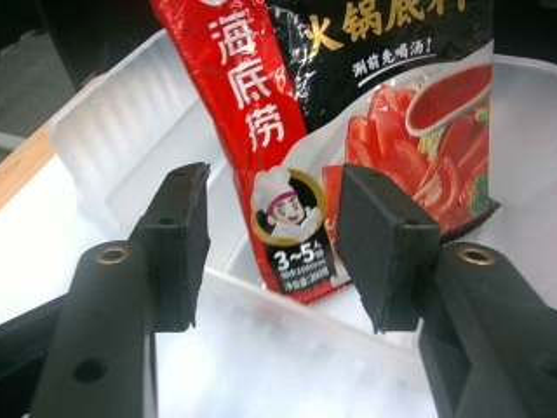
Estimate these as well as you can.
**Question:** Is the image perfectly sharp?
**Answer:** No, it's a little soft

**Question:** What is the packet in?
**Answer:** A translucent white bin

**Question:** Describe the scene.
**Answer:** A red and black food packet with Chinese writing and pictures of tomatoes sits in a translucent white plastic bin. Two dark gripper fingers reach in from the bottom of the view, on either side of the packet's lower part. The surface around the bin is mostly white, with a strip of wood colour at the left.

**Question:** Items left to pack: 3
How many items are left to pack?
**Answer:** 3 items

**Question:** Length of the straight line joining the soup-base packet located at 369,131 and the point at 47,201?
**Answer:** About 0.258 m.

